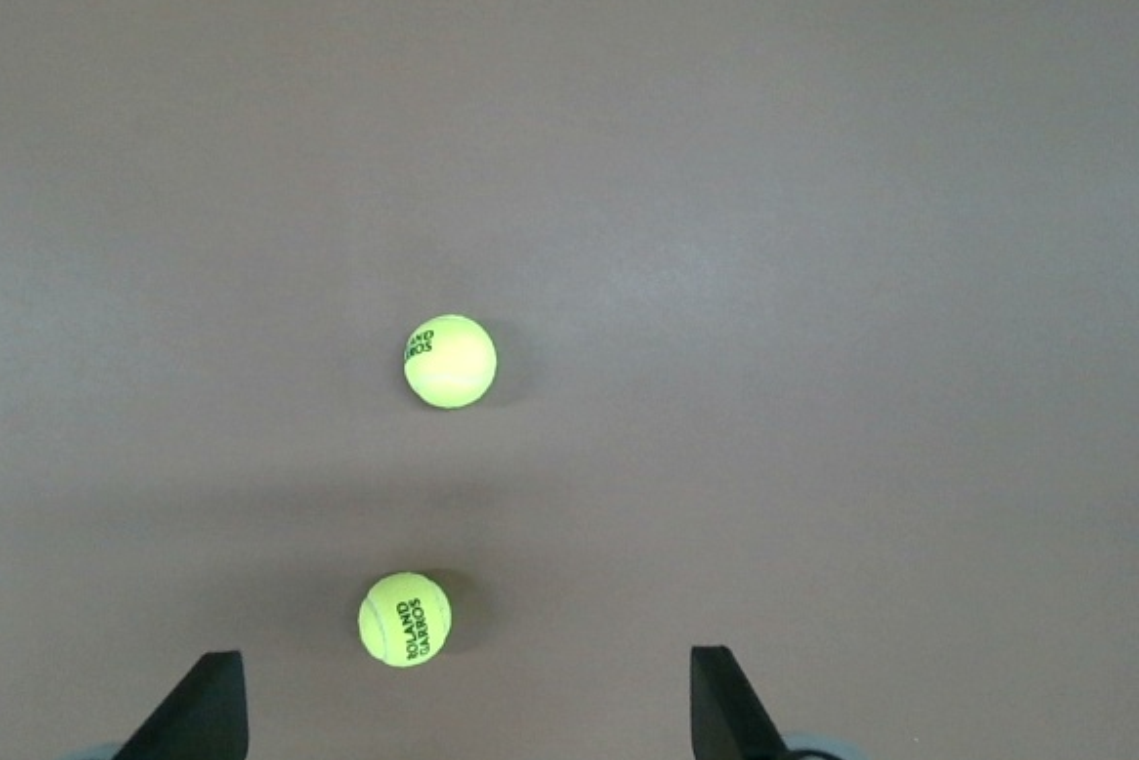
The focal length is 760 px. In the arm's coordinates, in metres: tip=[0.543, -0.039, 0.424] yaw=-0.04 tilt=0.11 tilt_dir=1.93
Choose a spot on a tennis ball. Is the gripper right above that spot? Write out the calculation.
Tennis ball: at (450, 354)
Going straight down, the gripper lands at: (523, 452)
Error right in the image ≈ -0.048 m
Error up in the image ≈ 0.076 m
Image right, in the arm's axes = (cos(yaw), sin(yaw)) = (cos(-0.04), sin(-0.04)) = (0.999, -0.040)
Image up, in the arm's axes = (-sin(yaw), cos(yaw)) = (0.040, 0.999)
Move = error right * image right + error up * image up = -0.048 * (0.999, -0.040) + 0.076 * (0.040, 0.999) = (-0.045, 0.078) m
Goal = tip + move = (0.543, -0.039) + (-0.045, 0.078) = (0.498, 0.039) m
Length of the move = sqrt((-0.045)^2 + 0.078^2) = 0.090 m
Lined up (within 0.02 m)? 0.090 >= 0.02, so no
